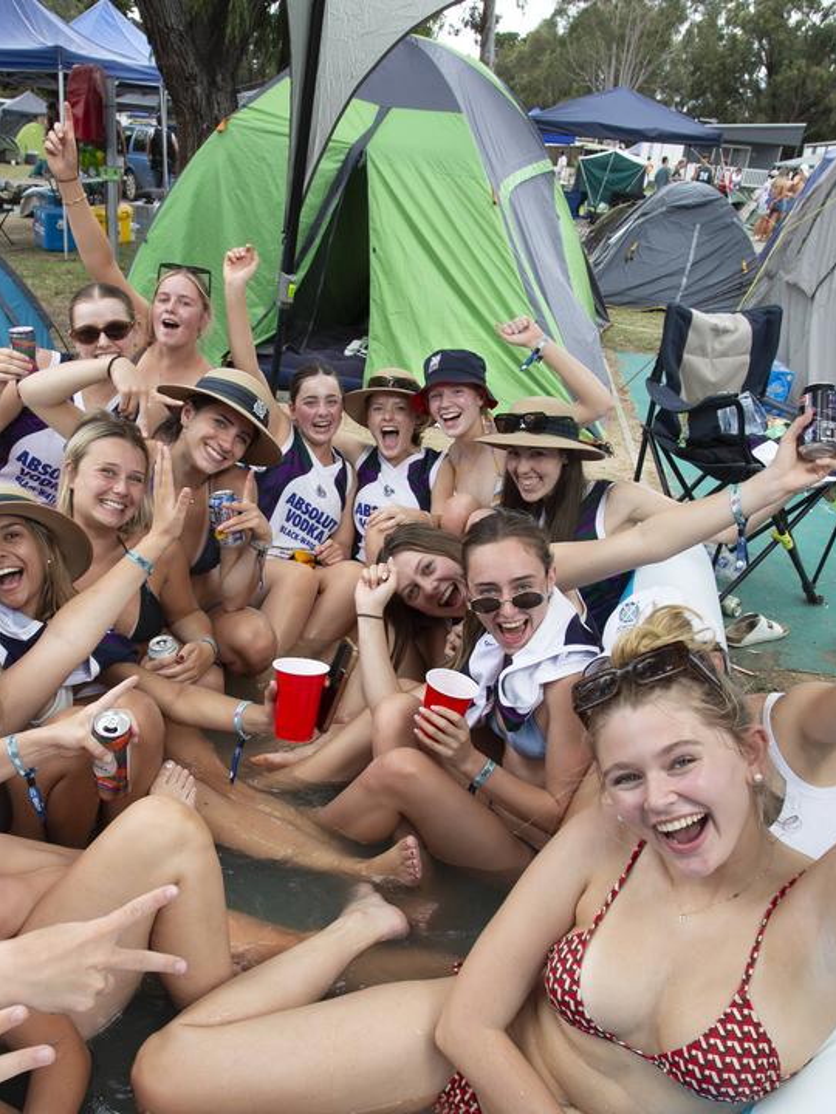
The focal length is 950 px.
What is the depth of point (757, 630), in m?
4.848
